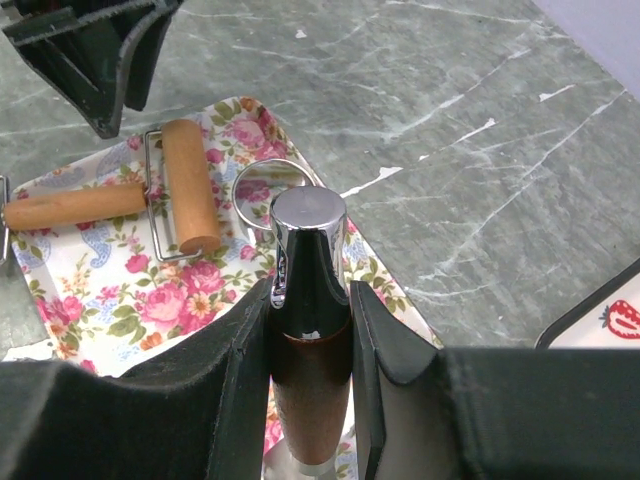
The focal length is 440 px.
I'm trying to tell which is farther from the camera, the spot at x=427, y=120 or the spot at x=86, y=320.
The spot at x=427, y=120 is the farther one.
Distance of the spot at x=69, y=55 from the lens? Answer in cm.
About 27.1 centimetres.
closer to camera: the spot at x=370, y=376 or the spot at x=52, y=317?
Should be the spot at x=370, y=376.
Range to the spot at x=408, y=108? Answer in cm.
40.4 centimetres from the camera.
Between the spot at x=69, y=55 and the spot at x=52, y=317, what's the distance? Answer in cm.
approx 16.8 centimetres
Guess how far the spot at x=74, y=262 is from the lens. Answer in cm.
Roughly 31.5 centimetres.
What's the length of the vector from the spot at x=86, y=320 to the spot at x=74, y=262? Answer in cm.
Around 4.5 centimetres.
